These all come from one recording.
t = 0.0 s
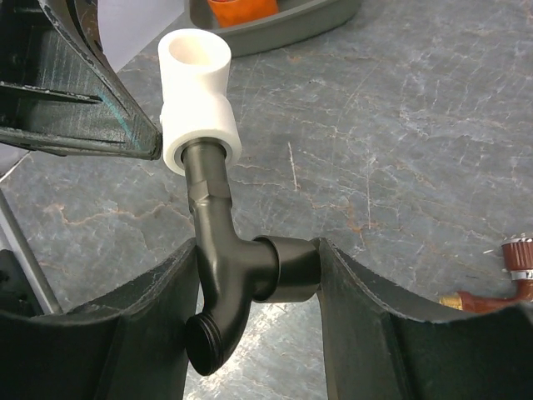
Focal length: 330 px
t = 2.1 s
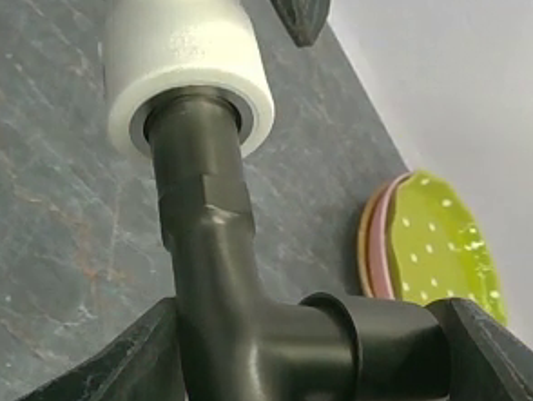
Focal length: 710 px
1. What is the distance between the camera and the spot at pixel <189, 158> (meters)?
~0.145 m.
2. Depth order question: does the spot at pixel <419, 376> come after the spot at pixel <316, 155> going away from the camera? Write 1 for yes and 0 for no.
0
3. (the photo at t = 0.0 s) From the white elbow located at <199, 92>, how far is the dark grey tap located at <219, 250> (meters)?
~0.076 m.
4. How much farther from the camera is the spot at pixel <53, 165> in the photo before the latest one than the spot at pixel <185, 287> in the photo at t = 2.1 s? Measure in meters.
0.362 m.
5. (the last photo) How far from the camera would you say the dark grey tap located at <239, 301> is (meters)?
~0.128 m.
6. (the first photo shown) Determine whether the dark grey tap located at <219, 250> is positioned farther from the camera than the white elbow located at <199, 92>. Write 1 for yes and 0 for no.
0
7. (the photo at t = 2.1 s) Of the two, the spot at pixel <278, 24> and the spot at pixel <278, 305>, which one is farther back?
The spot at pixel <278, 24>.
